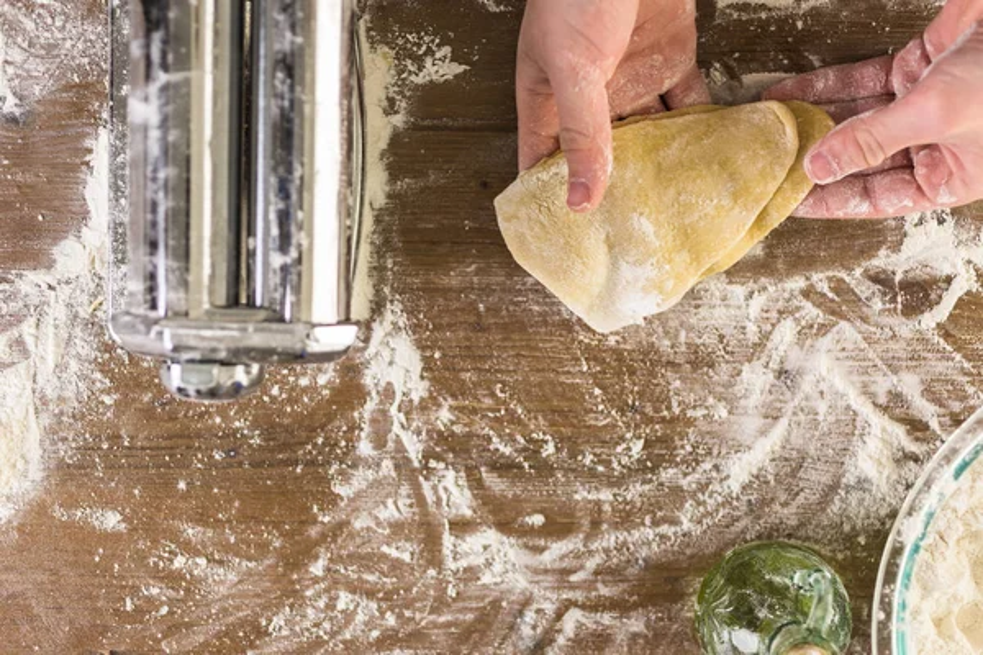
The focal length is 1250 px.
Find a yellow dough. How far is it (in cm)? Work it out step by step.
Position in the image: (662, 207)
Edges: (528, 269), (829, 128)
Apparent size = √((829 - 528)² + (269 - 128)²) = 332 px
Actual size ≈ 15.0 cm
Depth = focal length · actual size / apparent size = 1250 · 15.0 / 332 = 56.5 cm
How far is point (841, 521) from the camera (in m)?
0.60
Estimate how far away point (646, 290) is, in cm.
56.7
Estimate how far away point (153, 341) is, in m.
0.46
